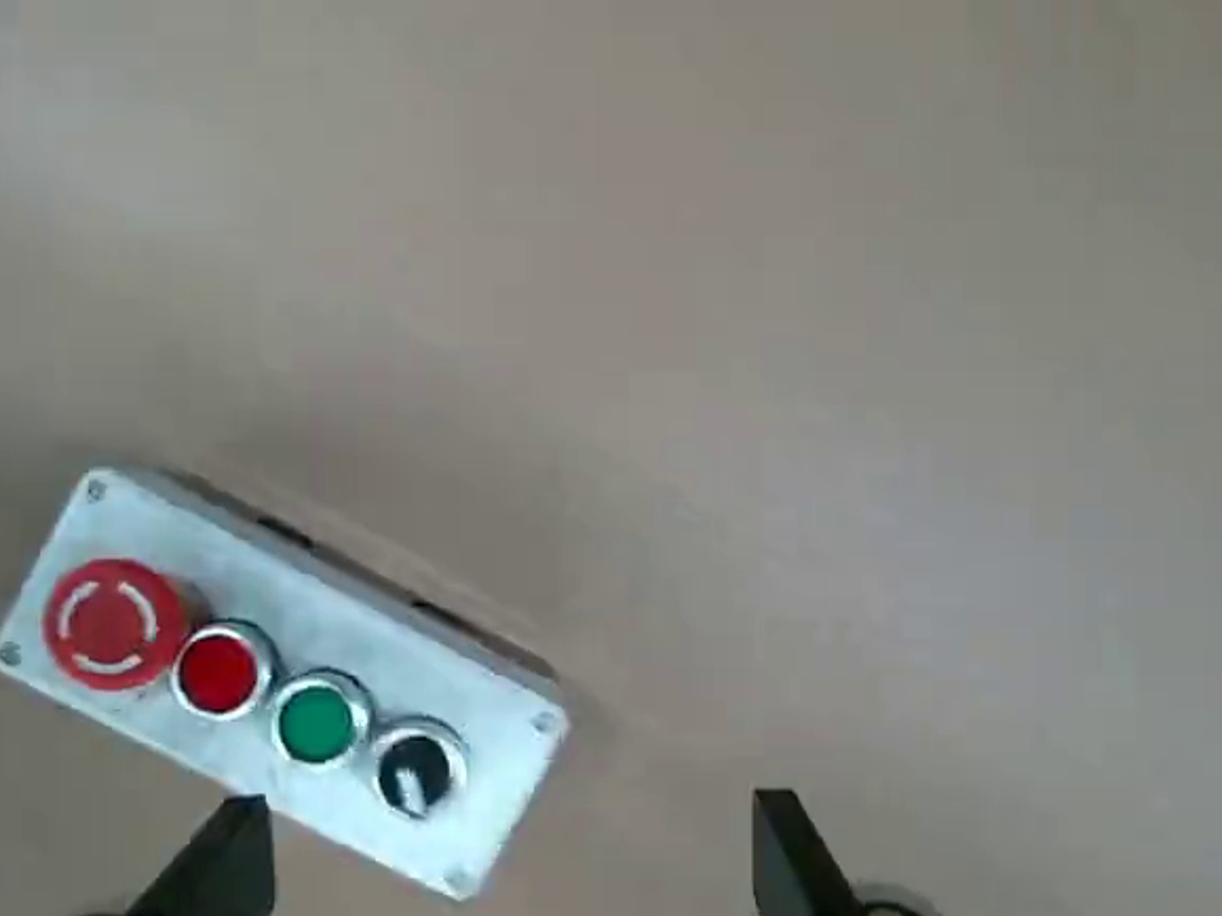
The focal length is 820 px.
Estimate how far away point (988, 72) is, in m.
0.333
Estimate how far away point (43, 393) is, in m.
0.315
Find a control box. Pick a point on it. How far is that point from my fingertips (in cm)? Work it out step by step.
Where the fingertips would meet: at (519, 796), depth ~ 15.6 cm
Control box: at (178, 617), depth ~ 24.0 cm
Forward = object depth - fingertip depth = 24.0 - 15.6 = 8.4 cm
Right of the fingertips ~ -10.5 cm
Down from the fingertips ~ -2.3 cm
Total distance = sqrt(forward**2 + right**2 + down**2) = sqrt(8.4**2 + (-10.5)**2 + (-2.3)**2) = 13.6 cm
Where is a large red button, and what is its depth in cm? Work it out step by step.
Pixel: (119, 621)
Edges: (53, 589), (172, 657)
Span in pixels = sqrt((172 - 53)**2 + (657 - 589)**2) = 137 px
Actual span ~ 3.9 cm
Depth = focal length * actual span / span in pixels = 820 * 3.9 / 137 = 23.3 cm
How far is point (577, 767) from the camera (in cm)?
32.9
